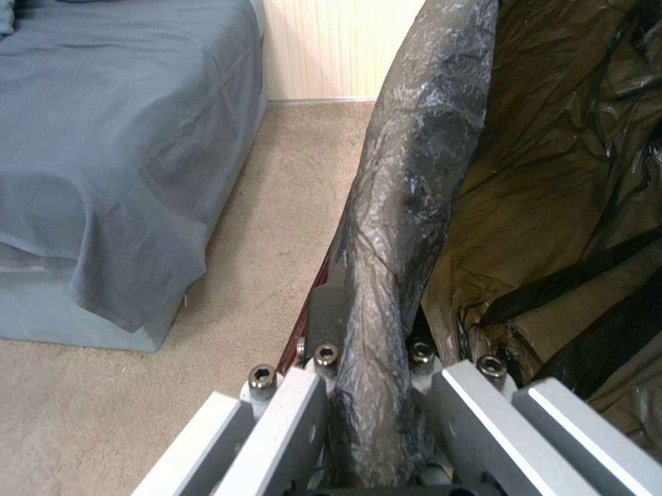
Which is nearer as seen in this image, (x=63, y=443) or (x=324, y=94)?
(x=63, y=443)

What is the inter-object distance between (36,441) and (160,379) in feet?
0.620

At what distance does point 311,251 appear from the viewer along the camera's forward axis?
725 millimetres

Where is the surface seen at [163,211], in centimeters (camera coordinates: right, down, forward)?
(-23.7, -4.3, 48.1)

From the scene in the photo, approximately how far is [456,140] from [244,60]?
0.779 m

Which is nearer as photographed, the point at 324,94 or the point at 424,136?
the point at 424,136

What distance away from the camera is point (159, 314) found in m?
0.590

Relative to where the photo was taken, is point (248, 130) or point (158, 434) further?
point (248, 130)

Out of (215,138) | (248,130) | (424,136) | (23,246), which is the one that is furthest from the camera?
(248,130)

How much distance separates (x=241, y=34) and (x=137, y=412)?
25.20 inches

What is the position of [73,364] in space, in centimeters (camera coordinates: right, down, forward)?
(-46.5, 15.4, 60.6)

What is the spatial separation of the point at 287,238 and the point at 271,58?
1.769 ft

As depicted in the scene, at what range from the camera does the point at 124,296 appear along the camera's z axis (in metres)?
0.467

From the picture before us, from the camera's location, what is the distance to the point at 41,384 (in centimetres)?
58.8

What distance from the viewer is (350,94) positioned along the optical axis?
1.094 metres

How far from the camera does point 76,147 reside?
1.430ft

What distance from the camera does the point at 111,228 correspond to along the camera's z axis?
42.6cm

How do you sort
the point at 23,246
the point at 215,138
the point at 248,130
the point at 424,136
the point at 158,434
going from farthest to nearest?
the point at 248,130 > the point at 215,138 > the point at 158,434 > the point at 23,246 > the point at 424,136

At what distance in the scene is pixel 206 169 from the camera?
2.026 feet

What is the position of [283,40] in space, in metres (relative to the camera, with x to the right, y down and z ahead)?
(-0.139, -0.482, 1.024)

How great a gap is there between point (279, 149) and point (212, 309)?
43.8 centimetres

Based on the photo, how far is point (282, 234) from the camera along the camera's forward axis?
0.761 metres

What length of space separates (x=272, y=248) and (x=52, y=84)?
43.9 centimetres
